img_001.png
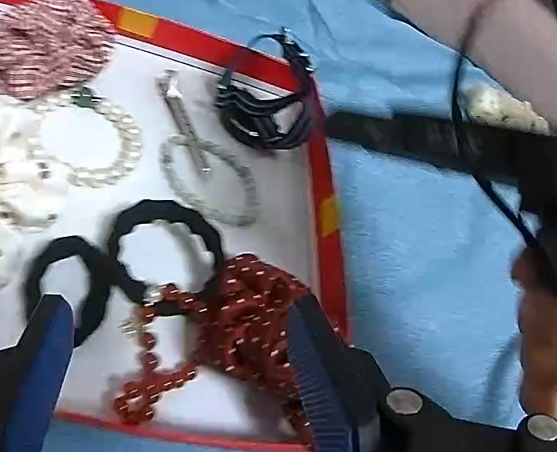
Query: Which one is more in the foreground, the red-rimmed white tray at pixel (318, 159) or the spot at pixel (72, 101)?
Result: The spot at pixel (72, 101), I think.
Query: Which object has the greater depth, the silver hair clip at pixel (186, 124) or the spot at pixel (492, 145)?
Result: The more distant is the silver hair clip at pixel (186, 124).
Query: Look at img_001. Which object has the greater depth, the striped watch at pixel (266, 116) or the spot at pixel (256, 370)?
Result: I think the striped watch at pixel (266, 116).
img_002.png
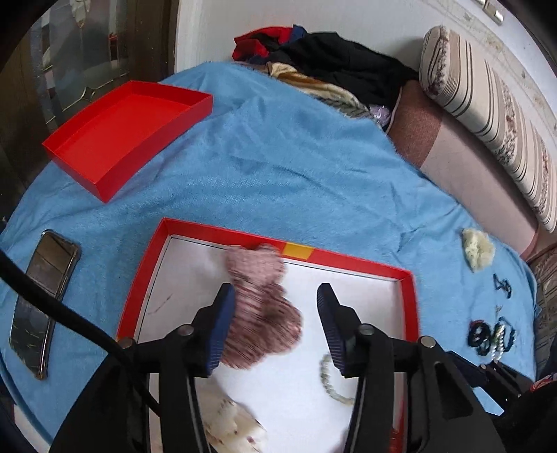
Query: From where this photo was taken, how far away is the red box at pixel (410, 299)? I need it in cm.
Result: That's 19.2 centimetres.
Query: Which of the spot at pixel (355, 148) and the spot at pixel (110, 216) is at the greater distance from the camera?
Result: I think the spot at pixel (355, 148).
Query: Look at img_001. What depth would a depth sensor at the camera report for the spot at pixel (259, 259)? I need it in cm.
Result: It's roughly 27.0 centimetres from the lens.
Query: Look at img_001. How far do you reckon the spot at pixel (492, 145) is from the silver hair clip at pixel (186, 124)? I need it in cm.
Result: Looks like 20.3 centimetres.
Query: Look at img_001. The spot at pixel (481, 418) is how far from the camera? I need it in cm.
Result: 28.8 centimetres.
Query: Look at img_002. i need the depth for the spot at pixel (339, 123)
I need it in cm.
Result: It's 35.5 centimetres away.
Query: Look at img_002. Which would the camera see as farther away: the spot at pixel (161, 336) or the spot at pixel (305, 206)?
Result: The spot at pixel (305, 206) sits farther back.
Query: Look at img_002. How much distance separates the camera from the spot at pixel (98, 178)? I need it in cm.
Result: Around 16.5 centimetres.
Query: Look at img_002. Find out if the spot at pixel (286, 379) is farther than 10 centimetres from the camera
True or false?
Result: true
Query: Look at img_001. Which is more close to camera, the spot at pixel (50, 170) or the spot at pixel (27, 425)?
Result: The spot at pixel (27, 425) is closer.
